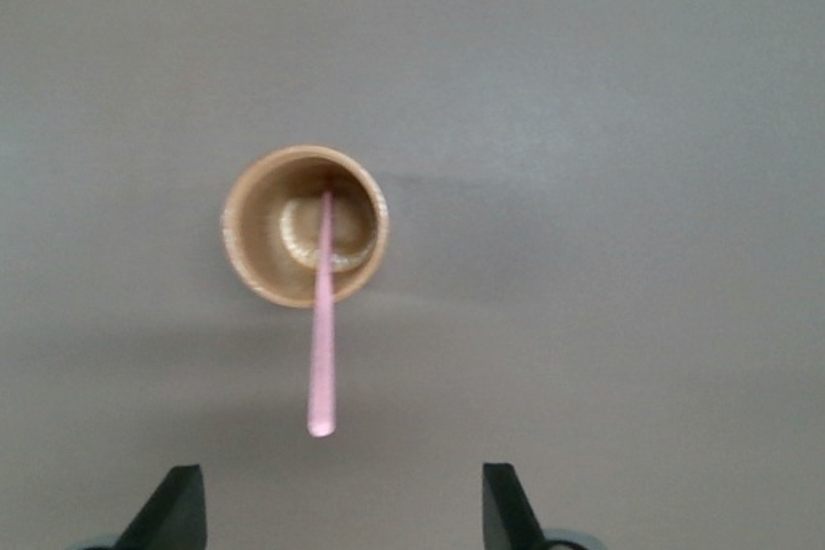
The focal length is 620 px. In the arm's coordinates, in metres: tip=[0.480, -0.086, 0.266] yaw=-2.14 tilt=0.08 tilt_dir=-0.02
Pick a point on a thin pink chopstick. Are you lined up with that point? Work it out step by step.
Thin pink chopstick: pixel (324, 380)
Going straight down, the gripper lands at: (381, 329)
Offset right in the picture ≈ -0.017 m
Offset up in the picture ≈ 0.007 m (measured in the arm's xy plane; from this camera angle, the point appears below the landing spot)
Picture right, in the arm's axes = (cos(yaw), sin(yaw)) = (cos(-2.14), sin(-2.14)) = (-0.539, -0.842)
Picture up, in the arm's axes = (-sin(yaw), cos(yaw)) = (0.842, -0.539)
Move = offset right × picture right + offset up × picture up = -0.017 × (-0.539, -0.842) + 0.007 × (0.842, -0.539) = (0.015, 0.011) m
Goal = tip + move = (0.480, -0.086) + (0.015, 0.011) = (0.495, -0.075) m
Length of the move = √(0.015² + 0.011²) = 0.019 m
Lined up (within 0.02 m)? 0.019 < 0.02, so yes
